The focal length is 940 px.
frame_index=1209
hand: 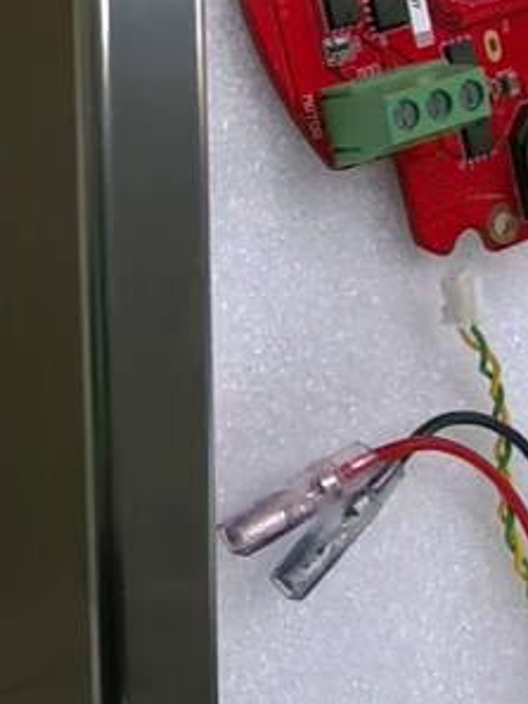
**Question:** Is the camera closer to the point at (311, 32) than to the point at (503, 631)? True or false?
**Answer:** True

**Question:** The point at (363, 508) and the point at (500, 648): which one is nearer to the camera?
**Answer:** point at (363, 508)

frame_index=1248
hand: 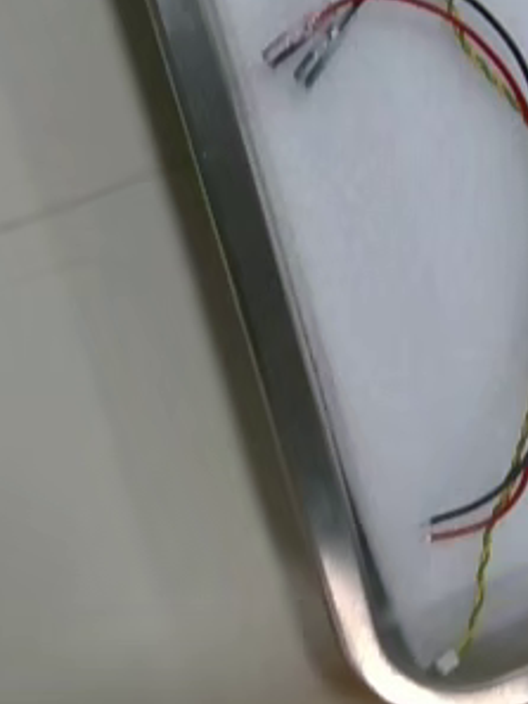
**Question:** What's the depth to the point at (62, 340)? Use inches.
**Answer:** 9.8

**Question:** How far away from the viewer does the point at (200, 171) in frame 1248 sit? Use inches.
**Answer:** 8.9

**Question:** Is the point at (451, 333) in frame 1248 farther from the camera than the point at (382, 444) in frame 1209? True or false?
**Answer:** True

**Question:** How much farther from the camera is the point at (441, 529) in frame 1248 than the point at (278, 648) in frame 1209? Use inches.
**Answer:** 5.7

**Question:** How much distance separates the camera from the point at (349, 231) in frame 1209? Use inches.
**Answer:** 5.6

